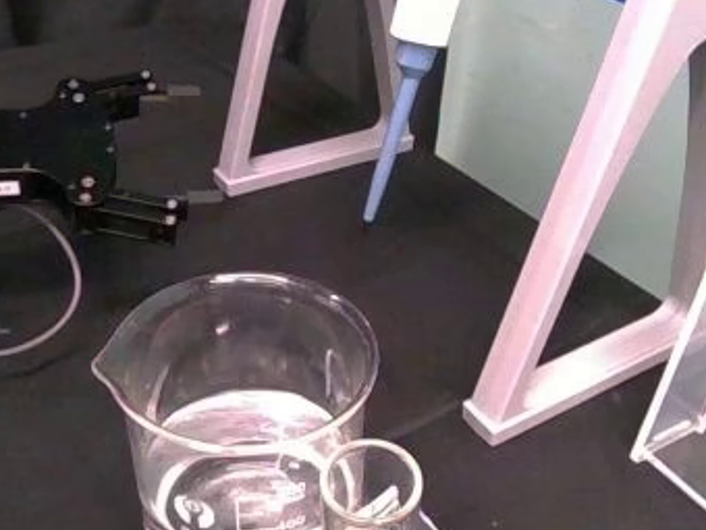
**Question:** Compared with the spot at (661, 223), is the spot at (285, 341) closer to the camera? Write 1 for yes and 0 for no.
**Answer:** 1

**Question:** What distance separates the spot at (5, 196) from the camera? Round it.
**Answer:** In this image, the depth of the spot at (5, 196) is roughly 40 cm.

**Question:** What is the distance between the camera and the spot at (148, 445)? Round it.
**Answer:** The spot at (148, 445) is at a depth of 26 cm.

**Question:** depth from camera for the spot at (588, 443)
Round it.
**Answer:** From the lens, the spot at (588, 443) is about 42 cm away.

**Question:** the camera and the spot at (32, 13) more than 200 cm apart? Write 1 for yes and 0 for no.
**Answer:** 0

